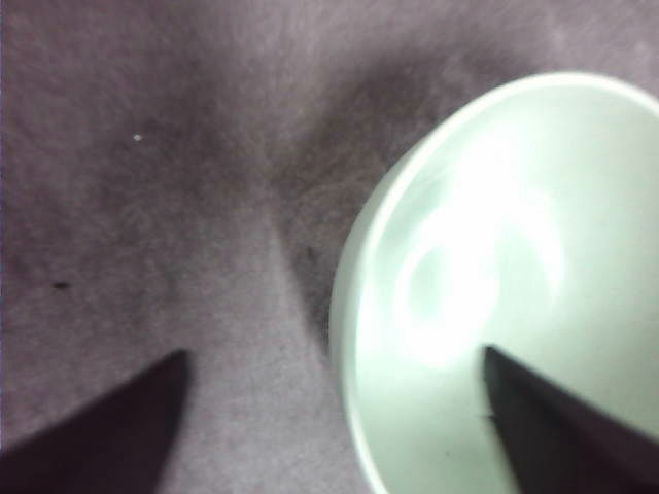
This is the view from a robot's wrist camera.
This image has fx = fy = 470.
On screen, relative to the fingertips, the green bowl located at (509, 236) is higher.
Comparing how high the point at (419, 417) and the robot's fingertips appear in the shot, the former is lower.
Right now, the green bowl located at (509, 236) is 87 millimeters from the gripper tips.
